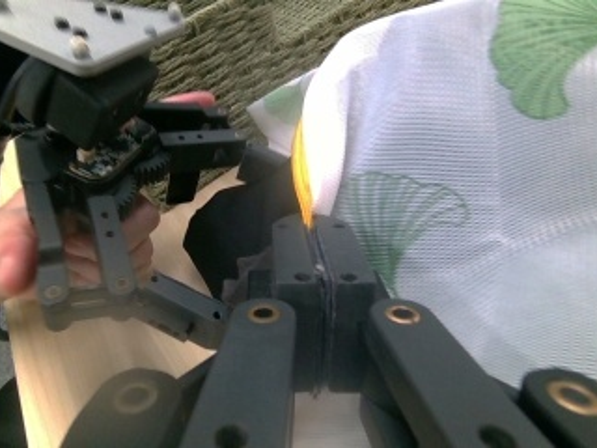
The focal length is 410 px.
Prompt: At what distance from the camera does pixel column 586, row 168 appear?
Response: around 4.2 inches

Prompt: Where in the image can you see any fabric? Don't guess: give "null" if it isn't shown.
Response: column 528, row 232

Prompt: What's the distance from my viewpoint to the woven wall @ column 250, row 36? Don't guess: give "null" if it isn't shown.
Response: around 11.6 inches

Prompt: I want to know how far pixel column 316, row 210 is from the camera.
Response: around 4.5 inches

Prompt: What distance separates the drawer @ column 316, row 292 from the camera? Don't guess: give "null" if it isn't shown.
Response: null

